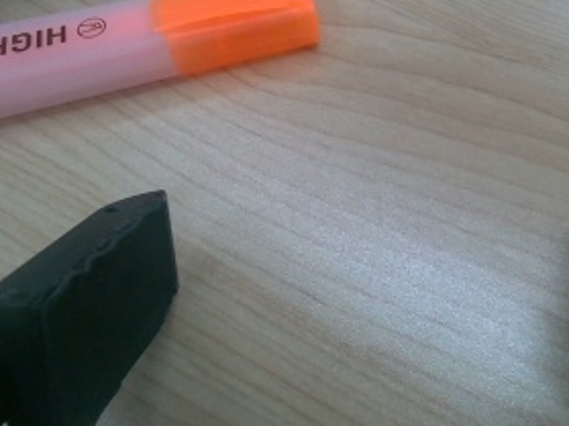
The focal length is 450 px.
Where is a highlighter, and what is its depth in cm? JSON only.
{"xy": [115, 37], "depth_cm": 11.0}
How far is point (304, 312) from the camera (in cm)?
9.4
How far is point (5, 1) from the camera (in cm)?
13.6
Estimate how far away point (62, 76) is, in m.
0.109
